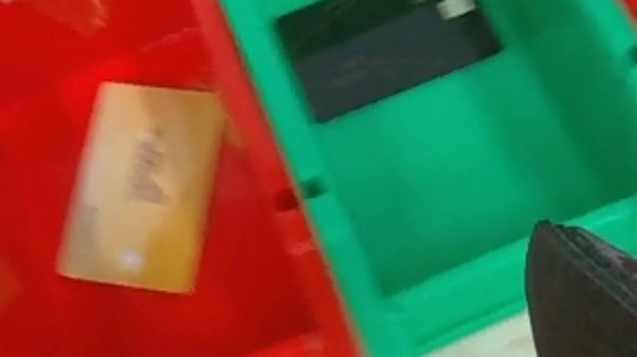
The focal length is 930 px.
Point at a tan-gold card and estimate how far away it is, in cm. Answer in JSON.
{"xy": [135, 227], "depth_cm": 37.7}
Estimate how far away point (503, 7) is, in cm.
38.8
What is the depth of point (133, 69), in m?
0.406
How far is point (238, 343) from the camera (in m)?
0.357
